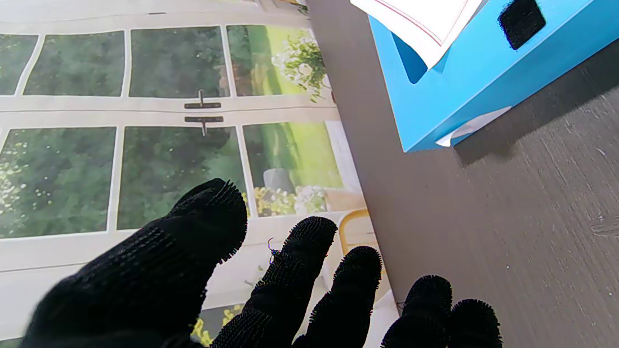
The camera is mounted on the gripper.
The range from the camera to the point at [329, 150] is 23.7 inches.
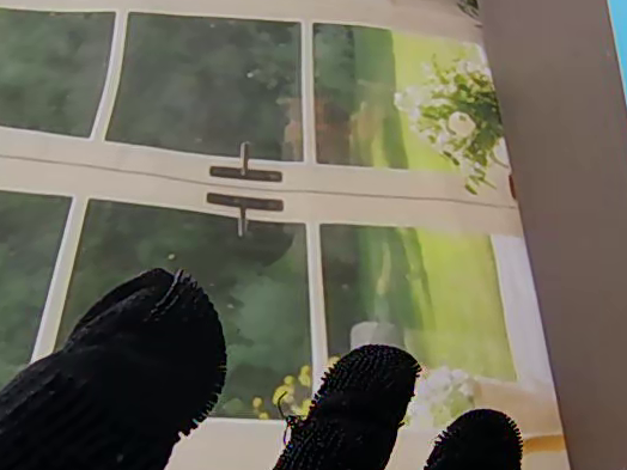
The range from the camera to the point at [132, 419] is 2.7 inches.
